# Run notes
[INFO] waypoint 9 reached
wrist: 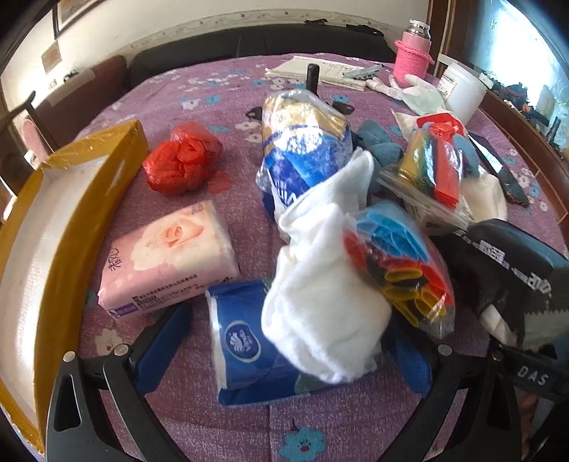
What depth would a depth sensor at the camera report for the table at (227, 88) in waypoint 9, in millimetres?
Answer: 292 mm
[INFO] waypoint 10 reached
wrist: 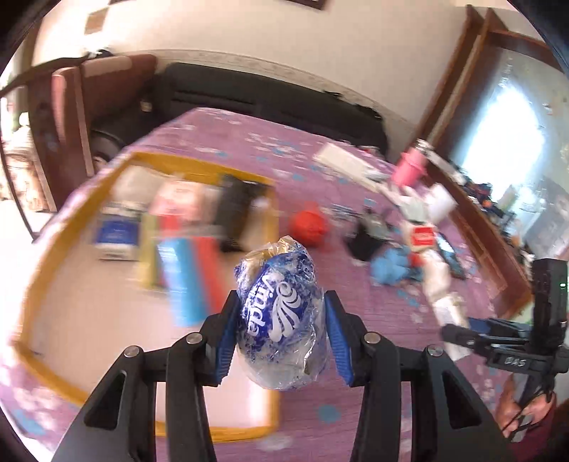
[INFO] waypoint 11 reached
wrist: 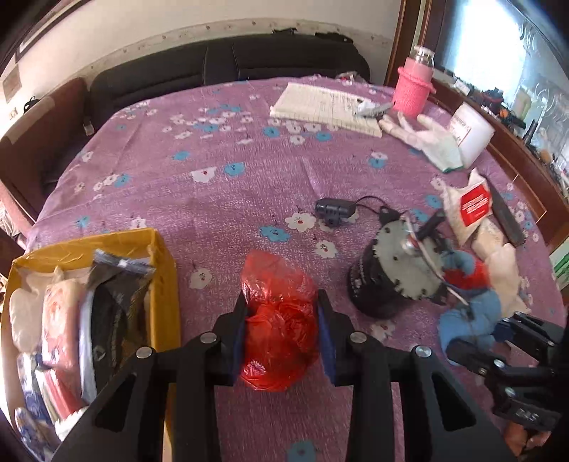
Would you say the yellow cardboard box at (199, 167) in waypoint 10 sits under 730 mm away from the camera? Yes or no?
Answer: Yes
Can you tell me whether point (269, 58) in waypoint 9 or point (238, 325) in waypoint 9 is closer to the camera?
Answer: Point (238, 325) in waypoint 9
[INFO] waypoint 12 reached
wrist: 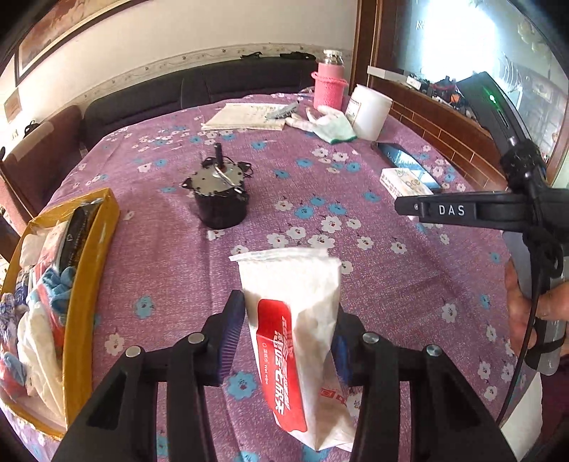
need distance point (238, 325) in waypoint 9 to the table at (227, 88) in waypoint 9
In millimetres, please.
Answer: 359 mm
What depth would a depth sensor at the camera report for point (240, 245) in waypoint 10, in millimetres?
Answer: 247 mm
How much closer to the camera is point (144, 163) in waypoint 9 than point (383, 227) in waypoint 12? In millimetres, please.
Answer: 113 mm
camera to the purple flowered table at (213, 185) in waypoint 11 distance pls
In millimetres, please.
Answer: 209 mm
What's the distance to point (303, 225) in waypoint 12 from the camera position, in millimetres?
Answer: 246 mm
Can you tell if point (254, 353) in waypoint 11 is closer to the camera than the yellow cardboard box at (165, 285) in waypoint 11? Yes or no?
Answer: Yes
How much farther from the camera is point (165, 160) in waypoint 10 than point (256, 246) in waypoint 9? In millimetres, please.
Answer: 150 mm
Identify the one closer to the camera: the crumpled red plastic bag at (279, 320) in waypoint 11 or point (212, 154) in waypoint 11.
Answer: The crumpled red plastic bag at (279, 320) in waypoint 11
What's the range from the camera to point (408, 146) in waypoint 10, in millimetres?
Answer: 1511 mm
